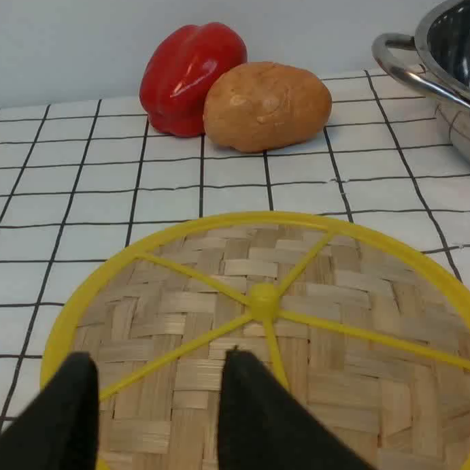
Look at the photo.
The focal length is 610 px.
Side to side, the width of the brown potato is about 0.060 metres.
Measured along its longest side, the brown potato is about 0.089 metres.
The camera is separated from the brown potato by 0.421 metres.
